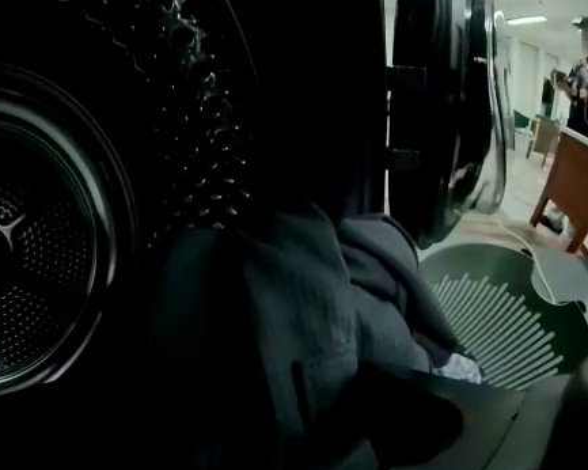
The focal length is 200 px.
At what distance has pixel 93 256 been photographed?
0.279 metres

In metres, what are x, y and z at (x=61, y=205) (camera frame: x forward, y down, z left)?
(0.224, -0.073, 0.395)

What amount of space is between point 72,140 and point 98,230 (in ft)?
0.577

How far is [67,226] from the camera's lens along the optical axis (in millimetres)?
232

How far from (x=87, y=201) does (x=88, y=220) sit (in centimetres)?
3.7

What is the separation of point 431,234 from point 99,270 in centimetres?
55.9

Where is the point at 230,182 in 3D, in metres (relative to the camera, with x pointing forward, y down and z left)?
(0.295, -0.080, 0.091)

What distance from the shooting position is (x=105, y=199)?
0.291 m

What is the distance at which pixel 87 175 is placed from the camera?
0.849 ft

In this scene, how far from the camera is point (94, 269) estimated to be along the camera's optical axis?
27.7cm

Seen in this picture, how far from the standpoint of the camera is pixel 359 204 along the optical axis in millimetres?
176

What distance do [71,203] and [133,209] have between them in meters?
0.128

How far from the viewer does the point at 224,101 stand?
0.779ft

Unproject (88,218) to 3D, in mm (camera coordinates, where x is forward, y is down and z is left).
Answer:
(276, -50, 381)

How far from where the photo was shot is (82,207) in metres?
0.263

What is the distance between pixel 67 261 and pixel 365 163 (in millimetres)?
463

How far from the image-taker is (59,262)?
0.212 m

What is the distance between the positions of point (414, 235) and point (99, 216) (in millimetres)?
520
